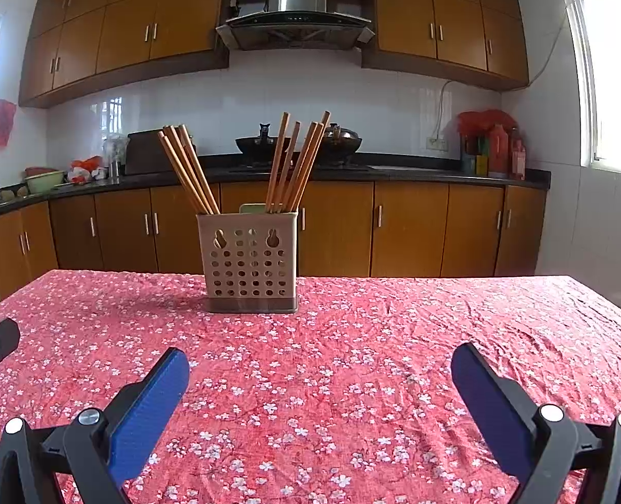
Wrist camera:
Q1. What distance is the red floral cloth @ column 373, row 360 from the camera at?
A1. In camera coordinates, the red floral cloth @ column 373, row 360 has a depth of 327 mm.

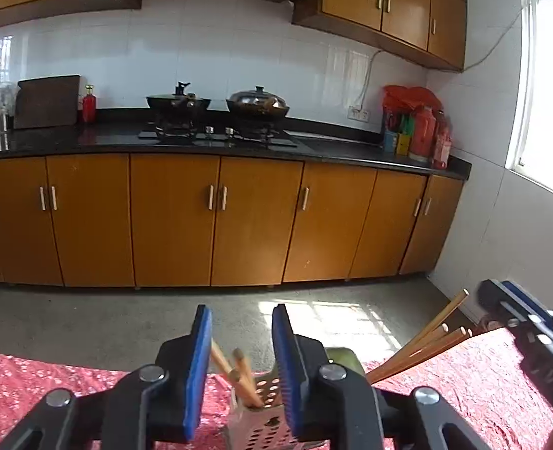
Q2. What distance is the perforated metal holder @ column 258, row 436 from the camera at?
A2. In camera coordinates, the perforated metal holder @ column 258, row 436 has a depth of 267 mm.

